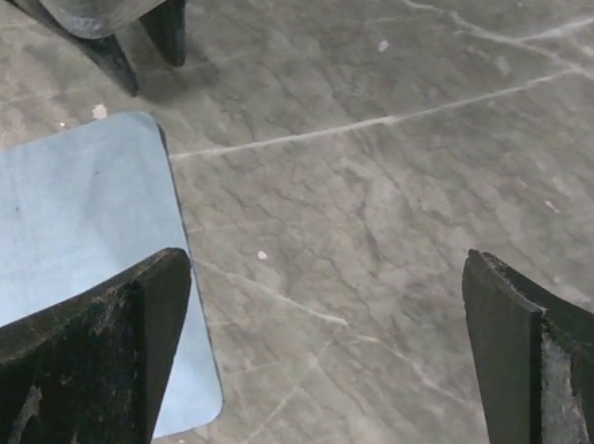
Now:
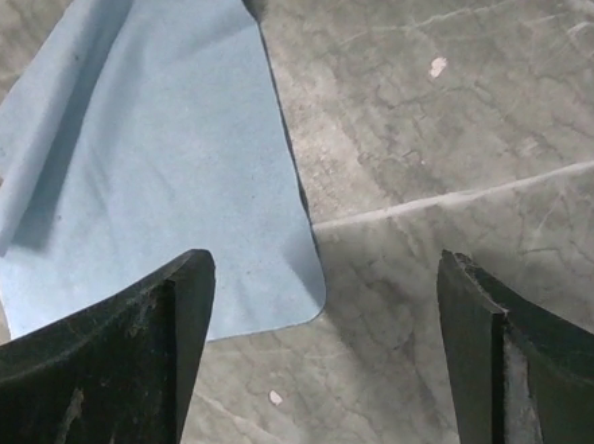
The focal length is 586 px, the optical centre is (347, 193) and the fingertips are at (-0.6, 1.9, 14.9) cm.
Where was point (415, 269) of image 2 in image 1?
[366, 161]
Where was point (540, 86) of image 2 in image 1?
[439, 61]
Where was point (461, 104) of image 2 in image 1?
[396, 67]
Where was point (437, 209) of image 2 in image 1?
[380, 125]
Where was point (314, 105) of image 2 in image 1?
[305, 62]
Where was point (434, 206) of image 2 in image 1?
[379, 123]
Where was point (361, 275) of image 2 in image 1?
[330, 166]
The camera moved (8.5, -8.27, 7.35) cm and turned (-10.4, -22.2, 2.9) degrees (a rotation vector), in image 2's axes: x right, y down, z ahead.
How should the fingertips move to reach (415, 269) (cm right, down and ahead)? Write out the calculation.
Same point in image 1: (366, 161)
Lens distortion: small
With the camera's turn undone = (366, 161) rotated by (10.4, 22.2, -2.9) degrees = (609, 35)
Shift in y = 35 - 269 = -234 px
Pixels from centre = 35 - 193 = -158 px
Depth = (focal length * move down - pixels from centre * move ahead) / shift = (586 * (-8.27) - (-158) * 7.35) / (-234) = (-4846.22 - (-1161.3)) / (-234) = -3684.92 / (-234) = 15.7 cm
Right of the camera = (x - centre x) * depth / focal length = (415 - 347) * 15.7 / 586 = 1.8 cm
Down from the camera = (y - centre y) * depth / focal length = (269 - 193) * 15.7 / 586 = 2.0 cm
From the fingertips = (right, down, depth) - fingertips = (1.8, 2.0, 15.7) - (-0.6, 1.9, 14.9) = (2.4, 0.1, 0.8) cm
Is that point where the fingertips would close? maybe
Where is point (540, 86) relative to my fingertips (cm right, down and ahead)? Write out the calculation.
Same point in image 1: (439, 61)
Lens distortion: small
With the camera's turn undone = (439, 61) rotated by (10.4, 22.2, -2.9) degrees = (706, -102)
Shift in y = -102 - 86 = -188 px
Pixels from centre = -102 - 193 = -295 px
Depth = (focal length * move down - pixels from centre * move ahead) / shift = (586 * (-8.27) - (-295) * 7.35) / (-188) = (-4846.22 - (-2168.25)) / (-188) = -2677.97 / (-188) = 14.2 cm
Right of the camera = (x - centre x) * depth / focal length = (540 - 347) * 14.2 / 586 = 4.7 cm
Down from the camera = (y - centre y) * depth / focal length = (86 - 193) * 14.2 / 586 = -2.6 cm
From the fingertips = (right, down, depth) - fingertips = (4.7, -2.6, 14.2) - (-0.6, 1.9, 14.9) = (5.3, -4.5, -0.7) cm
Is that point where the fingertips would close? no
